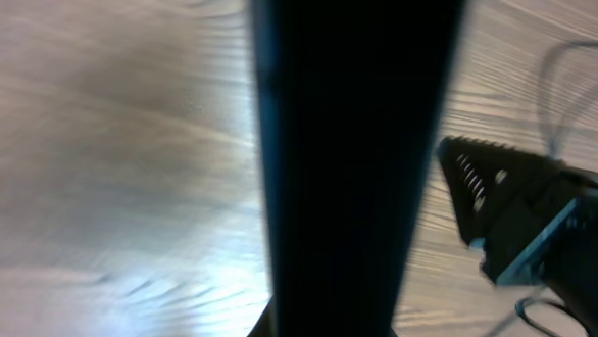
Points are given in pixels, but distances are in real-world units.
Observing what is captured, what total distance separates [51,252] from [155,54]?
0.668ft

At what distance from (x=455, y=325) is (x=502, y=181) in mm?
345

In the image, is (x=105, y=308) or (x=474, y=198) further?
(x=105, y=308)

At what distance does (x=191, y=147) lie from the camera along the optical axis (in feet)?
1.037

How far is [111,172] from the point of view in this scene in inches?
12.00

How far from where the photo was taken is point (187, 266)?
33.9cm

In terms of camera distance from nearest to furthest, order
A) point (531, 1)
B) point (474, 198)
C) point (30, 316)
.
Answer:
1. point (474, 198)
2. point (30, 316)
3. point (531, 1)

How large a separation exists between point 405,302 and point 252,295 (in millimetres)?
194

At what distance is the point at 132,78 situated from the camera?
293 mm

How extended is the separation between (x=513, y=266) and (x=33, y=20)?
1.236 ft

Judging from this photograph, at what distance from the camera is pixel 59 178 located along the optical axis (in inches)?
11.66

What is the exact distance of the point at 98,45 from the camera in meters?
0.282

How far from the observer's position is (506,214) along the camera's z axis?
169 millimetres

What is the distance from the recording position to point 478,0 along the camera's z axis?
351mm

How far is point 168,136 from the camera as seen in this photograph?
1.016 ft

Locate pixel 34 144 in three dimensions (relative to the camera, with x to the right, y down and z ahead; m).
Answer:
(-0.225, -0.020, 0.287)

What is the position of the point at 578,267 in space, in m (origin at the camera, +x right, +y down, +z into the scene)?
(0.136, 0.048, 0.156)

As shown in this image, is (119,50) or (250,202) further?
(250,202)

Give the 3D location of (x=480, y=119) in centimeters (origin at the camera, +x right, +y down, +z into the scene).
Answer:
(21.4, -5.7, 38.3)

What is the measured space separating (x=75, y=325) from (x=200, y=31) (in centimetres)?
30.5

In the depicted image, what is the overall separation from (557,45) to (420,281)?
33.2cm

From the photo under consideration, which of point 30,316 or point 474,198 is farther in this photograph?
point 30,316

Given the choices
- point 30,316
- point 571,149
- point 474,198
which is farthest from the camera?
point 571,149
